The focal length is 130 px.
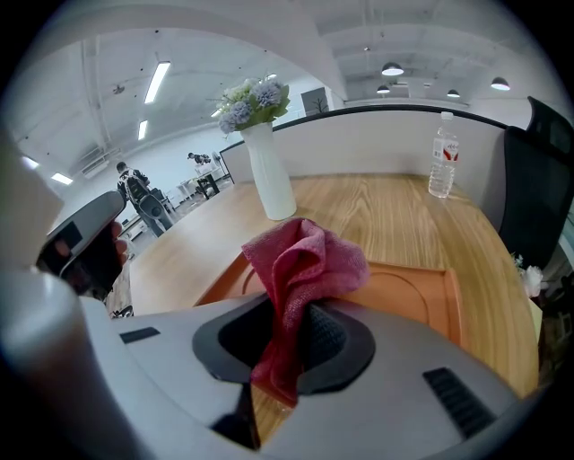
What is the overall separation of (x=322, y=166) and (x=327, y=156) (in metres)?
0.05

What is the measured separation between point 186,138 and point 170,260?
20.310 ft

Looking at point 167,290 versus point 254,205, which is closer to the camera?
point 167,290

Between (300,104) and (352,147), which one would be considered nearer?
(352,147)

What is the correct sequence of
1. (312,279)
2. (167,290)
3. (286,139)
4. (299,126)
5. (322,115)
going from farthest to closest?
(286,139), (299,126), (322,115), (167,290), (312,279)

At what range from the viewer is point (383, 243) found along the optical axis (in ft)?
0.71

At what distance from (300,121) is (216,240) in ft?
1.81

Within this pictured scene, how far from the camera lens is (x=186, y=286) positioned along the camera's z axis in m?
0.25

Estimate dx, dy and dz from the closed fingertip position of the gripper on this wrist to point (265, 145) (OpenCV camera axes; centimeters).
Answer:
(-4.4, -22.6, 16.1)

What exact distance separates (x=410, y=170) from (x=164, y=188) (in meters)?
6.27

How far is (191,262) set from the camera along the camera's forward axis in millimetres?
317

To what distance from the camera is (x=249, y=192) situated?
2.093 feet

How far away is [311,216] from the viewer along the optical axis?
1.127ft

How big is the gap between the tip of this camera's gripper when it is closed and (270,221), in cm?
28.1

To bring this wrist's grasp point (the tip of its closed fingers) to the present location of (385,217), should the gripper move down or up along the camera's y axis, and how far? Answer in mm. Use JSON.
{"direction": "up", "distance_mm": 71}

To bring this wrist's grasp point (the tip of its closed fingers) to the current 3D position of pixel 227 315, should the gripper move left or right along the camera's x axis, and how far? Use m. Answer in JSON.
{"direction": "left", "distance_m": 0.026}

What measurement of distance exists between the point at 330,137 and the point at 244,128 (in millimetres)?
374

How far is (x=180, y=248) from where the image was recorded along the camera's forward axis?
15.55 inches

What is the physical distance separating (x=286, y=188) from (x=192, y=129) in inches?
254.12

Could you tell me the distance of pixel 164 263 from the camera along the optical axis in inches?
13.64

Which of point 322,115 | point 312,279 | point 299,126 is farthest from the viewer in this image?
point 299,126

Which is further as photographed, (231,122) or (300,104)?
(300,104)

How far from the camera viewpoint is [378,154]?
0.42 meters

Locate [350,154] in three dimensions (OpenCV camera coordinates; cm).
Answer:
(24.4, -28.1, 47.5)

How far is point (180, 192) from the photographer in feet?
14.44

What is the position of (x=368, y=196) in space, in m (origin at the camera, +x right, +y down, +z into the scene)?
(0.226, -0.085, 0.350)

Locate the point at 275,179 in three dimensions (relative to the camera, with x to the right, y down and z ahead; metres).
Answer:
(-0.029, -0.109, 0.306)
